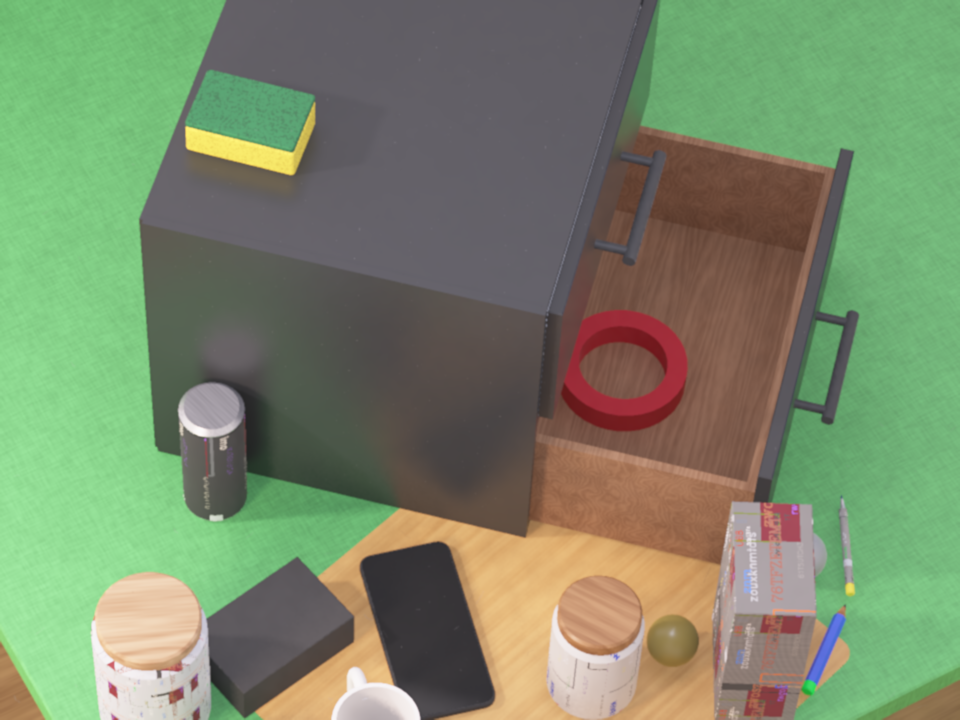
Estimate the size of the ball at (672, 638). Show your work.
Actual size ≈ 4.2 cm
Edges: (672, 614), (672, 666)
Size in the image = 666 - 614 = 52 px
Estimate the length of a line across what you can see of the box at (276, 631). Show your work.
Actual size ≈ 12.0 cm
Edges: (210, 679), (332, 593)
Size in the image = sqrt((332 - 210)^2 + (679 - 593)^2) = 149 px
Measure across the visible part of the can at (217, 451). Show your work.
Actual size ≈ 5.2 cm
Edges: (181, 453), (245, 450)
Size in the image = sqrt((245 - 181)^2 + (453 - 450)^2) = 64 px
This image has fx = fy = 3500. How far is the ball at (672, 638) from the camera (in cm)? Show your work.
Distance = focal length * actual size / size in the image = 3500 * 4.2 / 52 = 282.7 cm
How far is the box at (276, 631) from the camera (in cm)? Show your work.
Distance = focal length * actual size / size in the image = 3500 * 12.0 / 149 = 281.9 cm
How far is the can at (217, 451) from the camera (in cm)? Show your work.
Distance = focal length * actual size / size in the image = 3500 * 5.2 / 64 = 284.4 cm
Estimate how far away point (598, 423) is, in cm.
297.0
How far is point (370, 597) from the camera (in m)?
2.872
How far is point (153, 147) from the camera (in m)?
3.146
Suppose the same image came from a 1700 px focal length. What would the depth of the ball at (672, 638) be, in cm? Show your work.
Distance = focal length * actual size / size in the image = 1700 * 4.2 / 52 = 137.3 cm
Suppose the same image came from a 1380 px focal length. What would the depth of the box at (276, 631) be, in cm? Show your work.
Distance = focal length * actual size / size in the image = 1380 * 12.0 / 149 = 111.1 cm
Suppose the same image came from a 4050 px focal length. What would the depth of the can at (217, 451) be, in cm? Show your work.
Distance = focal length * actual size / size in the image = 4050 * 5.2 / 64 = 329.1 cm
